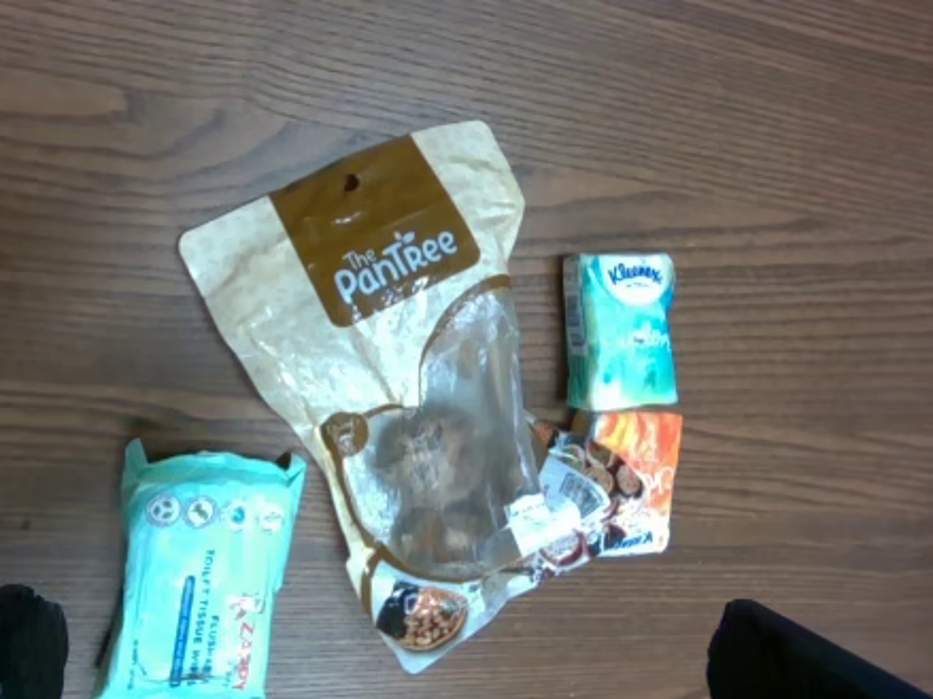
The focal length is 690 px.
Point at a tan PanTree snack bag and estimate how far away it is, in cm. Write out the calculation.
Location: (347, 273)
Edges: (324, 169), (520, 560)
Apparent size = √((520 - 324)² + (560 - 169)²) = 437 px
Real size ≈ 19.2 cm
Distance = focal length × real size / apparent size = 690 × 19.2 / 437 = 30.3 cm
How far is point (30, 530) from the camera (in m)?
0.29
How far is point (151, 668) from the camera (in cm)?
28.8
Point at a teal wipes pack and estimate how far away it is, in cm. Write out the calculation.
Location: (211, 502)
Edges: (126, 582), (273, 603)
Apparent size = √((273 - 126)² + (603 - 582)²) = 148 px
Real size ≈ 6.4 cm
Distance = focal length × real size / apparent size = 690 × 6.4 / 148 = 29.8 cm
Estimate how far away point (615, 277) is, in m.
0.32
